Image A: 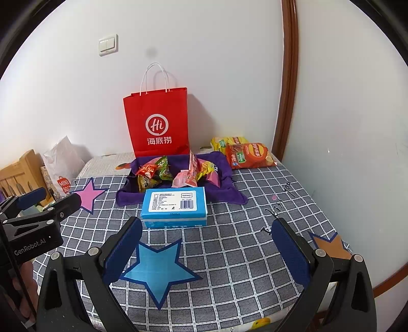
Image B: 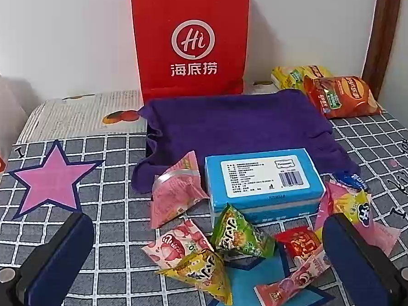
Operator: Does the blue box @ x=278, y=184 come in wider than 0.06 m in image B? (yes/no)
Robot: Yes.
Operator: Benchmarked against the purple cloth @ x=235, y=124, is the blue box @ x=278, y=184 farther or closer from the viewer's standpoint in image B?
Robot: Closer.
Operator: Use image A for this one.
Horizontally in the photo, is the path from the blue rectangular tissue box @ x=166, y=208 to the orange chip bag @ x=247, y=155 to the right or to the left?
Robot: Right.
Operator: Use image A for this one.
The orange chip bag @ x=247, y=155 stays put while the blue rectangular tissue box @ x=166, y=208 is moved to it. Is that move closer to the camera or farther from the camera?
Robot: Farther.
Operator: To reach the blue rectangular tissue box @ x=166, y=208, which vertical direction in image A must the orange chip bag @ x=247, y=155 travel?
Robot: Down.
